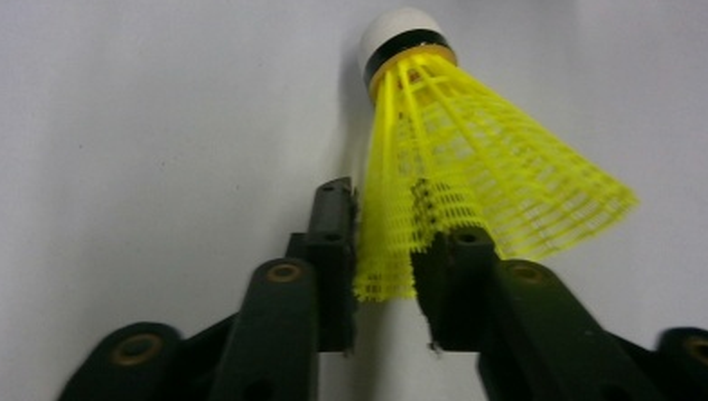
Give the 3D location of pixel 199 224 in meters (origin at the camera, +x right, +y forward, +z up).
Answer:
(-0.047, 0.118, -0.007)

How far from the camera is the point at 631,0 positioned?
0.153 meters

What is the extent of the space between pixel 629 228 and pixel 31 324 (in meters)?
0.187

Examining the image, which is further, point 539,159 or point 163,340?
point 539,159

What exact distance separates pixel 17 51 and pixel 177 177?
0.219 feet

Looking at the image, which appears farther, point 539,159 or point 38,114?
point 38,114

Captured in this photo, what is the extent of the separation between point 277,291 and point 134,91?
9.6cm

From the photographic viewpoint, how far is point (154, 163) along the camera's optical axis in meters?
0.120

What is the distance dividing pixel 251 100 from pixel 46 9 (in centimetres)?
7.4

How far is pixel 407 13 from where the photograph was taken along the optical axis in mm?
110

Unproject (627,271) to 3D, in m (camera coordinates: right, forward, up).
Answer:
(0.091, 0.131, -0.024)

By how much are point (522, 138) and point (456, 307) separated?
0.127 ft

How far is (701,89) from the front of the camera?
0.148m

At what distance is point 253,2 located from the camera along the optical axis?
5.32 inches

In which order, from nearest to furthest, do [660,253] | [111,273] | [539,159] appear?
1. [539,159]
2. [111,273]
3. [660,253]

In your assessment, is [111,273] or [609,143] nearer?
[111,273]

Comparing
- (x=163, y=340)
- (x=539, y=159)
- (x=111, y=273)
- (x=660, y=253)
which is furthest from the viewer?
(x=660, y=253)

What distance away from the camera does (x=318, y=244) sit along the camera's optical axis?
0.073 metres

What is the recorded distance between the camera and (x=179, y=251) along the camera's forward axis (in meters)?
0.116

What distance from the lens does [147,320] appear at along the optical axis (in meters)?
0.111

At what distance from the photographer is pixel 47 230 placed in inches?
4.43

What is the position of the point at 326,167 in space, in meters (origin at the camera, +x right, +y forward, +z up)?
(-0.009, 0.126, 0.011)

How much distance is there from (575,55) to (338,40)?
3.45 inches
